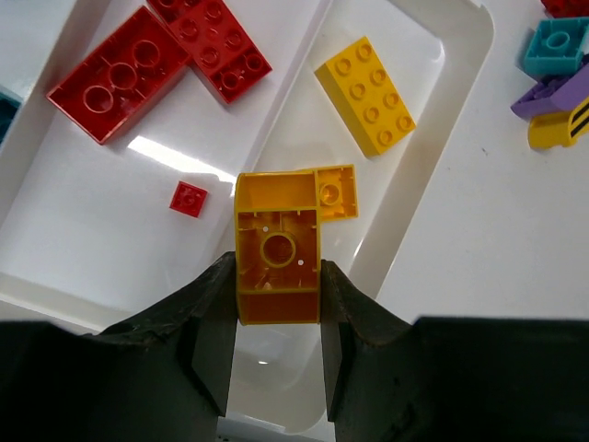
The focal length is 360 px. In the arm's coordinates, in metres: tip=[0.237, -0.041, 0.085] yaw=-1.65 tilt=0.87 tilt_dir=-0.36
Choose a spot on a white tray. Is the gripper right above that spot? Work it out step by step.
White tray: pixel (93, 244)
Going straight down, the gripper lands at: (279, 264)
Error right in the picture ≈ -0.083 m
Error up in the picture ≈ 0.001 m
Picture right, in the arm's axes = (cos(yaw), sin(yaw)) = (cos(-1.65), sin(-1.65)) = (-0.079, -0.997)
Picture up, in the arm's axes = (-sin(yaw), cos(yaw)) = (0.997, -0.079)
Move = error right * picture right + error up * picture up = -0.083 * (-0.079, -0.997) + 0.001 * (0.997, -0.079) = (0.008, 0.083) m
Goal = tip + move = (0.237, -0.041) + (0.008, 0.083) = (0.245, 0.042) m
Distance to move = sqrt(0.008^2 + 0.083^2) = 0.083 m
Lined up (within 0.02 m)? 0.083 >= 0.02, so no
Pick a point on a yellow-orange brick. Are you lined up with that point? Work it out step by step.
Yellow-orange brick: pixel (277, 248)
Going straight down, the gripper lands at: (279, 264)
Error right in the picture ≈ -0.003 m
Error up in the picture ≈ 0.008 m
Picture right, in the arm's axes = (cos(yaw), sin(yaw)) = (cos(-1.65), sin(-1.65)) = (-0.079, -0.997)
Picture up, in the arm's axes = (-sin(yaw), cos(yaw)) = (0.997, -0.079)
Move = error right * picture right + error up * picture up = -0.003 * (-0.079, -0.997) + 0.008 * (0.997, -0.079) = (0.008, 0.002) m
Goal = tip + move = (0.237, -0.041) + (0.008, 0.002) = (0.245, -0.039) m
Distance to move = sqrt(0.008^2 + 0.002^2) = 0.008 m
Lined up (within 0.02 m)? 0.008 < 0.02, so yes
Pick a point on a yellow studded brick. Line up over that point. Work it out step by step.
Yellow studded brick: pixel (366, 95)
Going straight down, the gripper lands at: (279, 264)
Error right in the picture ≈ 0.067 m
Error up in the picture ≈ 0.089 m
Picture right, in the arm's axes = (cos(yaw), sin(yaw)) = (cos(-1.65), sin(-1.65)) = (-0.079, -0.997)
Picture up, in the arm's axes = (-sin(yaw), cos(yaw)) = (0.997, -0.079)
Move = error right * picture right + error up * picture up = 0.067 * (-0.079, -0.997) + 0.089 * (0.997, -0.079) = (0.083, -0.074) m
Goal = tip + move = (0.237, -0.041) + (0.083, -0.074) = (0.320, -0.115) m
Distance to move = sqrt(0.083^2 + (-0.074)^2) = 0.111 m
Already lined up (within 0.02 m)? 0.111 >= 0.02, so no
